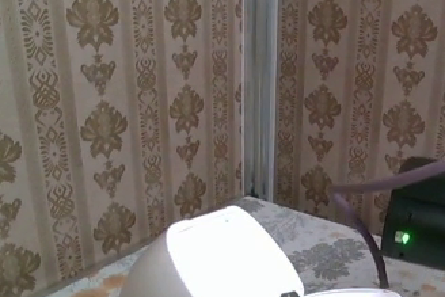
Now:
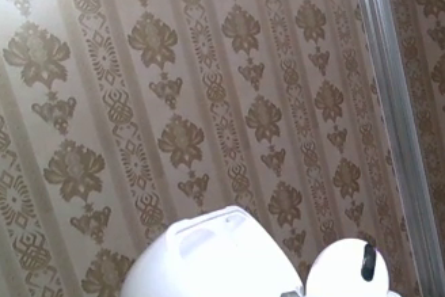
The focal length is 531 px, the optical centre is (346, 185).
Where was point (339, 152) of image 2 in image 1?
out of view
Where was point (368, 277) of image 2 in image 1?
moved
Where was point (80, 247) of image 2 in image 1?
out of view
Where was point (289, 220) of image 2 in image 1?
[95, 41]
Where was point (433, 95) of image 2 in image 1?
out of view
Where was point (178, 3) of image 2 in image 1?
out of view
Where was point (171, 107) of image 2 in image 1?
out of view
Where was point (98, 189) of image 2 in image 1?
out of view
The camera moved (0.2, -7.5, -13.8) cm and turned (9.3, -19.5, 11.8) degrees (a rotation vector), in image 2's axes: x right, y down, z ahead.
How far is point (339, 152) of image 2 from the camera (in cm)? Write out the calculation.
In image 1: out of view, so can't triangulate
Depth by eye ≈ 91.5 cm
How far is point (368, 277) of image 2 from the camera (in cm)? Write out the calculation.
In image 1: it moved, so can't triangulate
Depth by eye ≈ 8.3 cm
